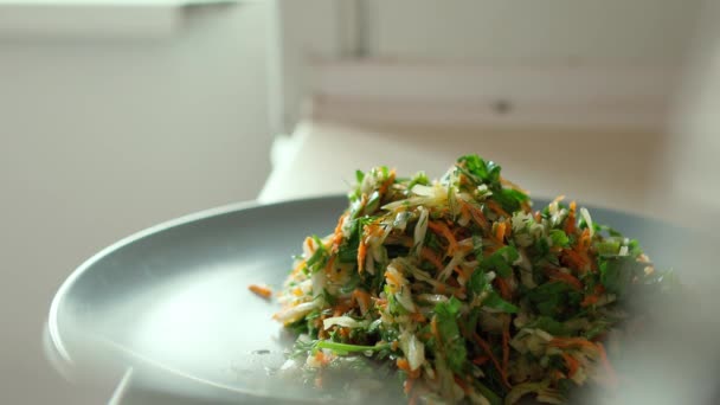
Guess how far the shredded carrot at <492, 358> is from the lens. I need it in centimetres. approx. 46.1 centimeters
